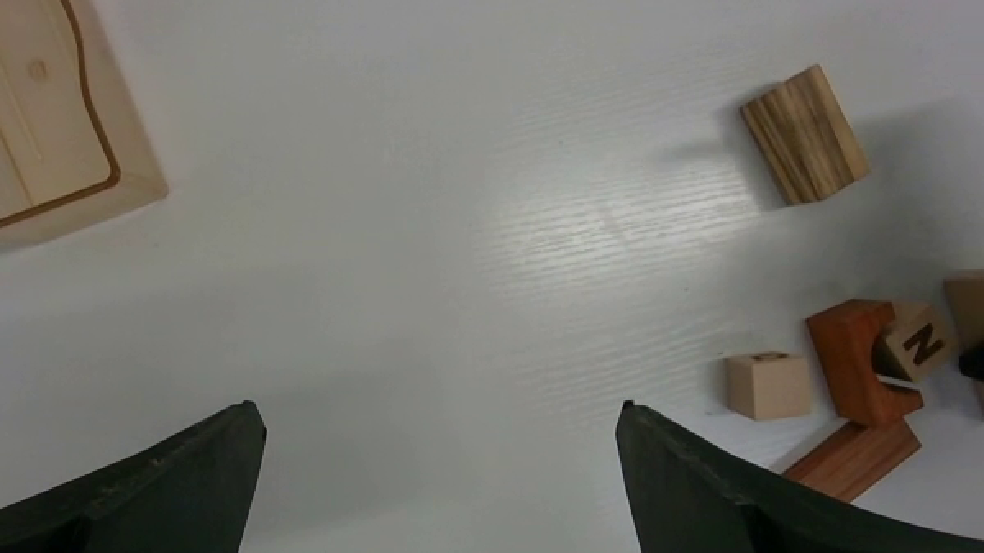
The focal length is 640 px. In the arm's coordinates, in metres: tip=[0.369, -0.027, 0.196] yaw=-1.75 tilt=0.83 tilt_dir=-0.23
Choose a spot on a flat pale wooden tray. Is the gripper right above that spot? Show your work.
Flat pale wooden tray: pixel (17, 92)
Where the gripper would land: (432, 360)
Offset right in the picture: about -0.199 m
Offset up in the picture: about 0.135 m
Picture right, in the arm's axes = (cos(yaw), sin(yaw)) = (cos(-1.75), sin(-1.75)) = (-0.178, -0.984)
Picture up, in the arm's axes = (-sin(yaw), cos(yaw)) = (0.984, -0.178)
Move = offset right * picture right + offset up * picture up = -0.199 * (-0.178, -0.984) + 0.135 * (0.984, -0.178) = (0.168, 0.172) m
New position = tip + move = (0.369, -0.027) + (0.168, 0.172) = (0.537, 0.145) m
Length of the move = sqrt(0.168^2 + 0.172^2) = 0.240 m
Lined up (within 0.02 m)? 0.240 >= 0.02, so no
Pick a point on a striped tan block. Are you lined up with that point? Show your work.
Striped tan block: pixel (804, 133)
Where the gripper would land: (432, 360)
Offset right in the picture: about 0.182 m
Offset up in the picture: about 0.109 m
Picture right, in the arm's axes = (cos(yaw), sin(yaw)) = (cos(-1.75), sin(-1.75)) = (-0.178, -0.984)
Picture up, in the arm's axes = (-sin(yaw), cos(yaw)) = (0.984, -0.178)
Move = offset right * picture right + offset up * picture up = 0.182 * (-0.178, -0.984) + 0.109 * (0.984, -0.178) = (0.075, -0.198) m
New position = tip + move = (0.369, -0.027) + (0.075, -0.198) = (0.444, -0.225) m
Length of the move = sqrt(0.075^2 + (-0.198)^2) = 0.212 m
Lined up (within 0.02 m)? 0.212 >= 0.02, so no
